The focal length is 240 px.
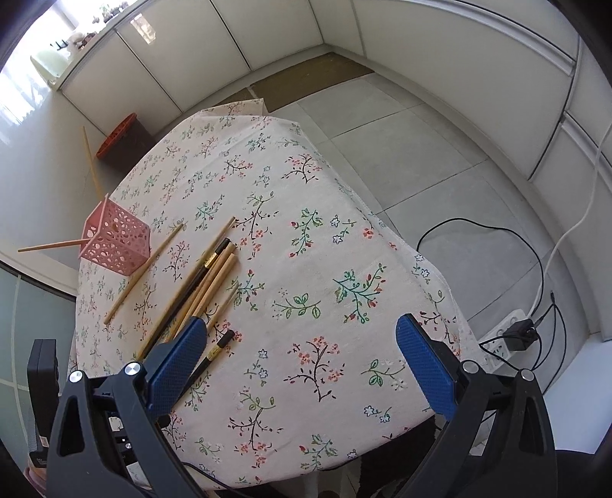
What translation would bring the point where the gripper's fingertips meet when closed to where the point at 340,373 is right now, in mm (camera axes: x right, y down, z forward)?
(31, 62, 45)

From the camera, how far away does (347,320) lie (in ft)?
0.62

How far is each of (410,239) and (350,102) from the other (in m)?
0.55

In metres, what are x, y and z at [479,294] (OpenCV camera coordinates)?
(0.357, 0.082, 0.370)

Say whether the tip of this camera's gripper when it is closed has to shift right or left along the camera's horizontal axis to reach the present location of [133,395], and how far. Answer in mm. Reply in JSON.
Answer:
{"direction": "left", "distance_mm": 53}

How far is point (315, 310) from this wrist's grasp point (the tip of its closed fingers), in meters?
0.07

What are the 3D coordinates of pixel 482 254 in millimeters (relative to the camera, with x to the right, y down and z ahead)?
(384, 4, 393)

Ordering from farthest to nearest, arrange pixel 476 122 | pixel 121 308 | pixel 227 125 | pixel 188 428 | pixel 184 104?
1. pixel 184 104
2. pixel 476 122
3. pixel 227 125
4. pixel 121 308
5. pixel 188 428

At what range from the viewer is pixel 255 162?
0.30 meters

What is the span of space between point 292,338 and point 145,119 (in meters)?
1.27

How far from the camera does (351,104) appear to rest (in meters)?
0.69

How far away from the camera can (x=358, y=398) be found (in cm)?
16.2

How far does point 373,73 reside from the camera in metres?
0.74

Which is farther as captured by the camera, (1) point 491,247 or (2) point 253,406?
(1) point 491,247

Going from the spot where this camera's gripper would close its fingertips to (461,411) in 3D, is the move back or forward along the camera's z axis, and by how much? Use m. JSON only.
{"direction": "back", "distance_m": 0.085}

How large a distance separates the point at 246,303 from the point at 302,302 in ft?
0.19

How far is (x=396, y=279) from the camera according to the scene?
189mm

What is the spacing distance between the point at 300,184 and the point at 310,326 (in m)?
0.15

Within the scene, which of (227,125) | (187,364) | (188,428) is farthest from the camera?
(227,125)

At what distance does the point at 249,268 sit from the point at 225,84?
3.724 ft

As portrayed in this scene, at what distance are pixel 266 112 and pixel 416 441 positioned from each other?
2.249ft

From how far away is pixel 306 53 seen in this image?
35.31 inches

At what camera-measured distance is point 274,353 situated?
199mm

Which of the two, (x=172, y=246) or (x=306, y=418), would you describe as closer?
(x=306, y=418)

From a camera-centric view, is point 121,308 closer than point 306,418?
No

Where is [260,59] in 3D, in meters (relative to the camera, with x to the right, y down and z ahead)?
(-0.203, -0.945, 0.851)

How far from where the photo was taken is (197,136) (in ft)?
1.29
